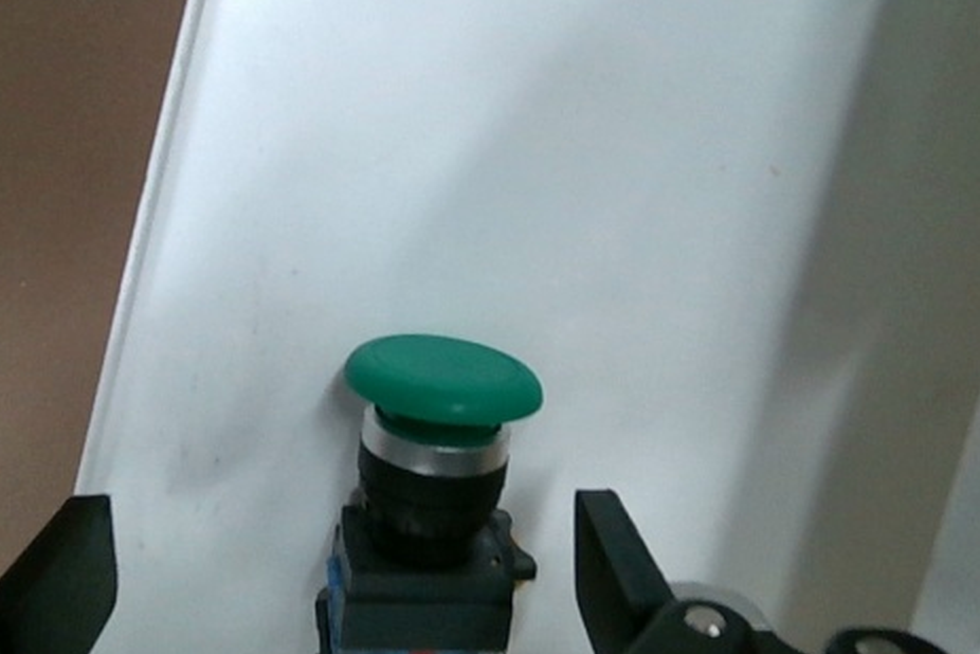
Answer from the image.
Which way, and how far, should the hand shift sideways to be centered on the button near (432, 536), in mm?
right 17 mm
